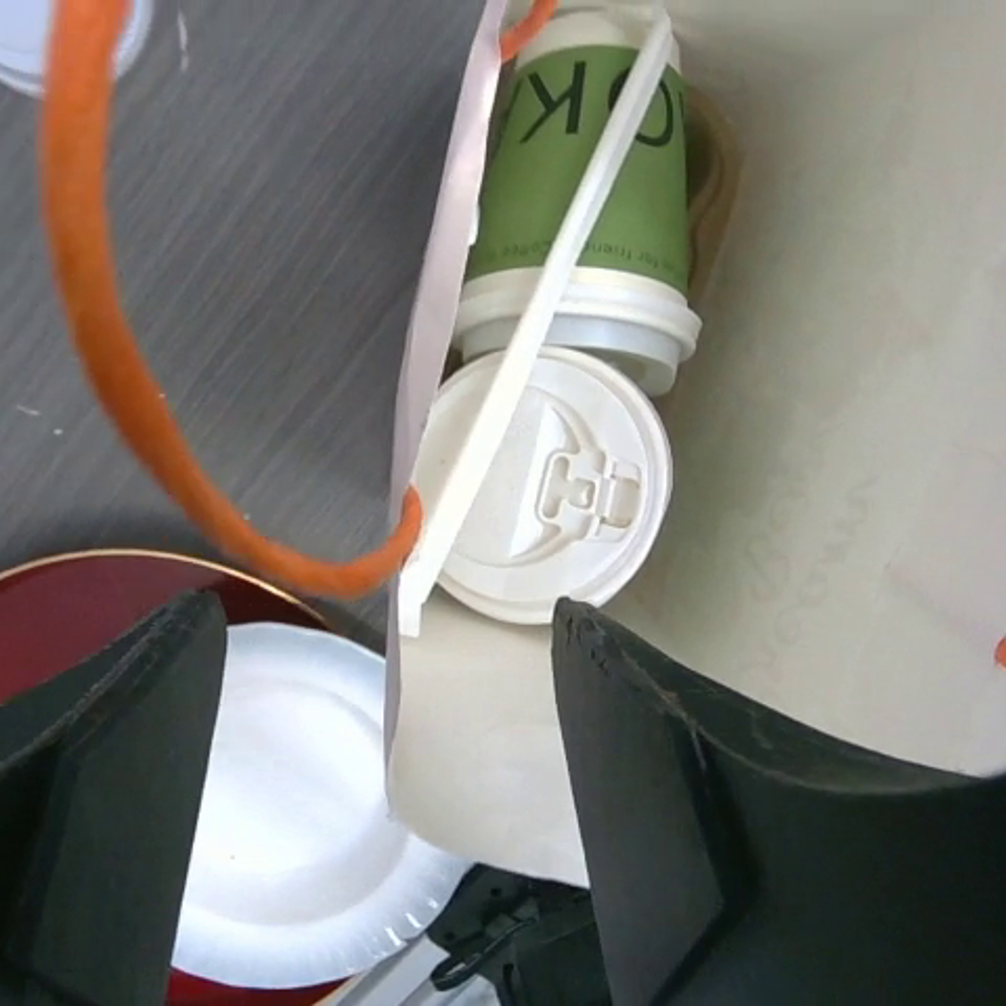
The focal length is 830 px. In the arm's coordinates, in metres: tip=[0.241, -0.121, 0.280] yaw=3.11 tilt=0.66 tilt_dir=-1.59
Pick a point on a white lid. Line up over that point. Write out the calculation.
White lid: pixel (5, 32)
Where the gripper would land: (396, 427)
Gap right in the image: about -0.168 m
Gap up in the image: about 0.174 m
Image right, in the arm's axes = (cos(yaw), sin(yaw)) = (cos(3.11), sin(3.11)) = (-1.000, 0.032)
Image up, in the arm's axes = (-sin(yaw), cos(yaw)) = (-0.032, -1.000)
Move = gap right * image right + gap up * image up = -0.168 * (-1.000, 0.032) + 0.174 * (-0.032, -1.000) = (0.162, -0.179) m
New position = tip + move = (0.241, -0.121) + (0.162, -0.179) = (0.403, -0.300) m
Length of the move = sqrt(0.162^2 + (-0.179)^2) = 0.241 m
Lined up already (within 0.02 m)? 0.241 >= 0.02, so no
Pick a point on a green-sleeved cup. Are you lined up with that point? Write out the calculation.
Green-sleeved cup: pixel (623, 313)
Where the gripper would land: (396, 427)
Gap right in the image: about 0.074 m
Gap up in the image: about 0.054 m
Image right, in the arm's axes = (cos(yaw), sin(yaw)) = (cos(3.11), sin(3.11)) = (-1.000, 0.032)
Image up, in the arm's axes = (-sin(yaw), cos(yaw)) = (-0.032, -1.000)
Move = gap right * image right + gap up * image up = 0.074 * (-1.000, 0.032) + 0.054 * (-0.032, -1.000) = (-0.076, -0.052) m
New position = tip + move = (0.241, -0.121) + (-0.076, -0.052) = (0.165, -0.173) m
Length of the move = sqrt((-0.076)^2 + (-0.052)^2) = 0.092 m
Lined up (within 0.02 m)? 0.092 >= 0.02, so no
